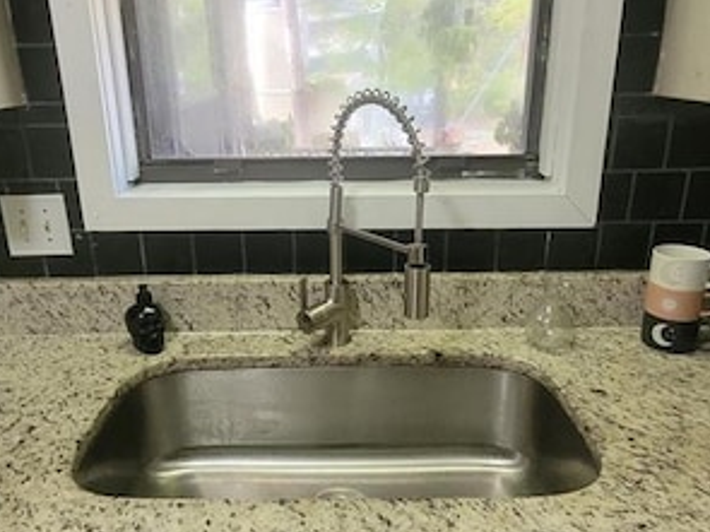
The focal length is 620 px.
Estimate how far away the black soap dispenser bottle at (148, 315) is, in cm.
112.7
